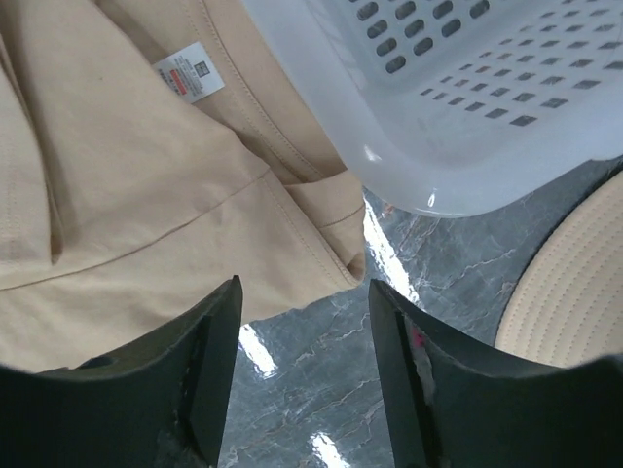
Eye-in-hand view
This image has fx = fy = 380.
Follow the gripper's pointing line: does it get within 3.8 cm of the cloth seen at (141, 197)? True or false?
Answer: false
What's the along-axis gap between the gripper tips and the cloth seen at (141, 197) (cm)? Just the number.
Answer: 7
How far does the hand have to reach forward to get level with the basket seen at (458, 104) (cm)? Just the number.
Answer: 5
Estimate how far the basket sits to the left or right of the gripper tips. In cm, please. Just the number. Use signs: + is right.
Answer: 6
